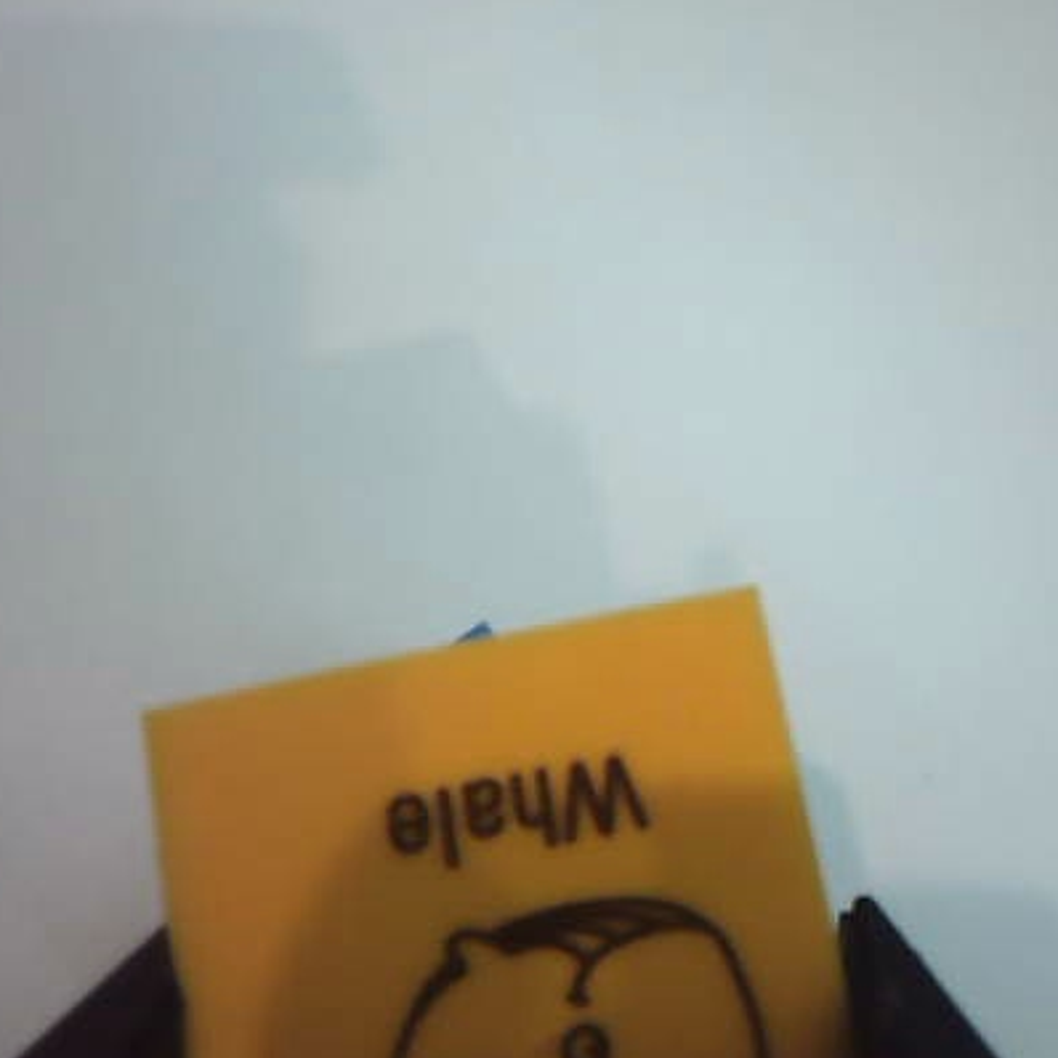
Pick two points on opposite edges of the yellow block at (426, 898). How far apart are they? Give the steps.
True size ≈ 4.9 cm
Opposite edges: (172, 932), (815, 847)
Apparent size = √((815 - 172)² + (932 - 847)²) = 649 px
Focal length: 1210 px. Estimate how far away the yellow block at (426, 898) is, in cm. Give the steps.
Depth = focal length · true size / apparent size = 1210 · 4.9 / 649 = 9.1 cm
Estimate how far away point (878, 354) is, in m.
0.242
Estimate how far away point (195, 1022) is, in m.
0.087
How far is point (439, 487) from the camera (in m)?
0.222
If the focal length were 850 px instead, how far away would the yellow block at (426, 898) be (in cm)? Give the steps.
Depth = focal length · true size / apparent size = 850 · 4.9 / 649 = 6.4 cm
